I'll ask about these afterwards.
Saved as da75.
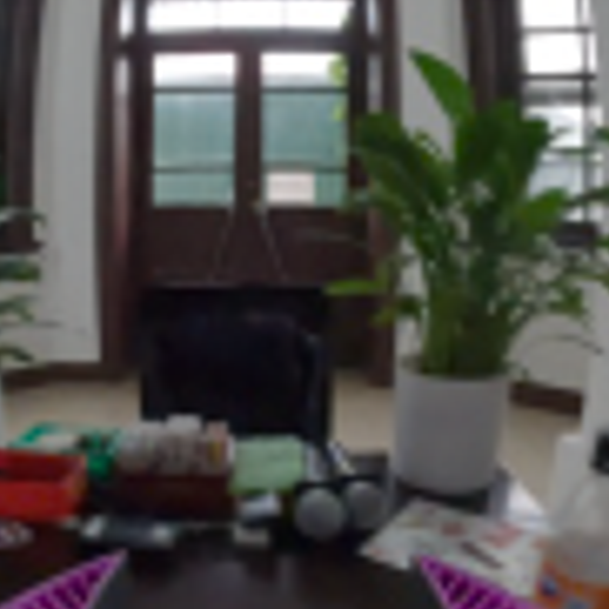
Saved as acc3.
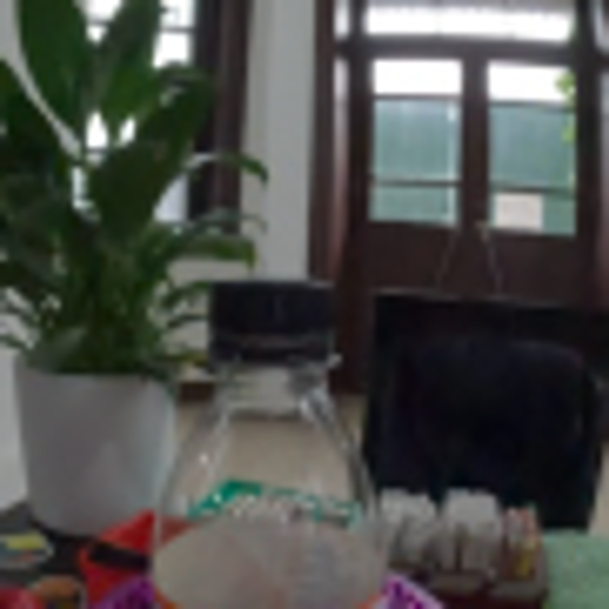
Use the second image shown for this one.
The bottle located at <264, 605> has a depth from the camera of 0.3 feet.
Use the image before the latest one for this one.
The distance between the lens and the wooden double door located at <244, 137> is 12.5 feet.
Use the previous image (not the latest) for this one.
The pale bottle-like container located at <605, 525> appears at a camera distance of 0.8 feet.
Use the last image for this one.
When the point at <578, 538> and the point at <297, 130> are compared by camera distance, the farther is the point at <297, 130>.
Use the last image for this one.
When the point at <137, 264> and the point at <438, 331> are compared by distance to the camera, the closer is the point at <137, 264>.
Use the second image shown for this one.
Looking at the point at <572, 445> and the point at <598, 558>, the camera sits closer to the point at <598, 558>.
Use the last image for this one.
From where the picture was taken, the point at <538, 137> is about 10.9 feet away.
